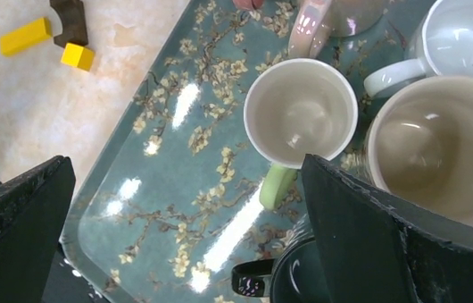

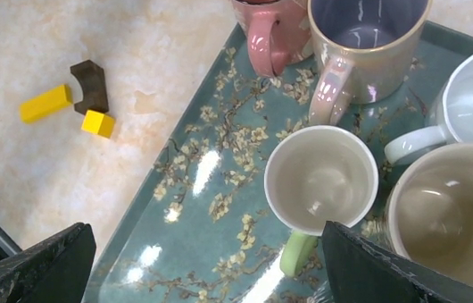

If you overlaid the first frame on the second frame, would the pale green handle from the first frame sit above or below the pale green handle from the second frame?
above
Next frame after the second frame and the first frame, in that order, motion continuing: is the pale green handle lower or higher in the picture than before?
higher
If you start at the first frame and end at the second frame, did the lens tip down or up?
up
